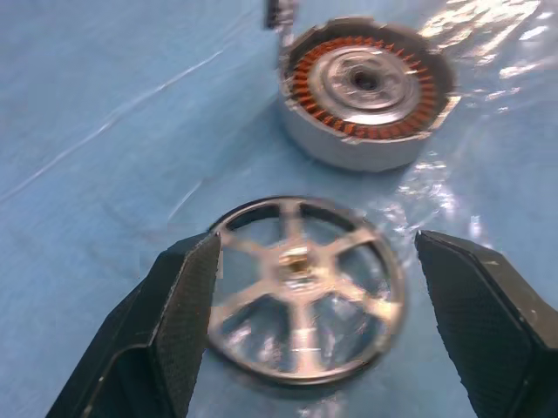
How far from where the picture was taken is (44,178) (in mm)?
180

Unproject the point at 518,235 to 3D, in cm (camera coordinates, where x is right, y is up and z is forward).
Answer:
(11.7, -1.2, 16.6)

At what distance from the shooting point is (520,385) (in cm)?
6.1

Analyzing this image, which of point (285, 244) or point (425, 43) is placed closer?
point (285, 244)

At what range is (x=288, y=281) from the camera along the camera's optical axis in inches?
5.85

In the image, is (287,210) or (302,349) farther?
(287,210)

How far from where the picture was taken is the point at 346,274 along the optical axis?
0.510 ft

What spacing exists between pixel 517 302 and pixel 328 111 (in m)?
0.129

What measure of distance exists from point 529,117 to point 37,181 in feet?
0.926

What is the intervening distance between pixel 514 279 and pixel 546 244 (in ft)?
0.409

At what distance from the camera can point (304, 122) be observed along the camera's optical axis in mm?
169

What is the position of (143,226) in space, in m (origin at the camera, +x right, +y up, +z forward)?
(-0.066, -0.008, 0.167)

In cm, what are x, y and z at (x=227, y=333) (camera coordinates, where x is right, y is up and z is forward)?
(-2.1, -5.1, 14.3)

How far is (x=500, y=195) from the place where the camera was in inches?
6.95

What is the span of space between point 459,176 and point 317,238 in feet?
0.282

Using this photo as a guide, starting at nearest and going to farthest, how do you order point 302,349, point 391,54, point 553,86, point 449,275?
point 449,275, point 302,349, point 391,54, point 553,86

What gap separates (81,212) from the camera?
6.70 inches

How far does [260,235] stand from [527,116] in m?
0.177

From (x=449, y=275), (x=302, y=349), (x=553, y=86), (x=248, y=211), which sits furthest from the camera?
(x=553, y=86)

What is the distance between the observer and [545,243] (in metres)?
0.164

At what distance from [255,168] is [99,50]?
146mm

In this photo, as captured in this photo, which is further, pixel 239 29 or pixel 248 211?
pixel 239 29

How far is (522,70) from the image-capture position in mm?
221
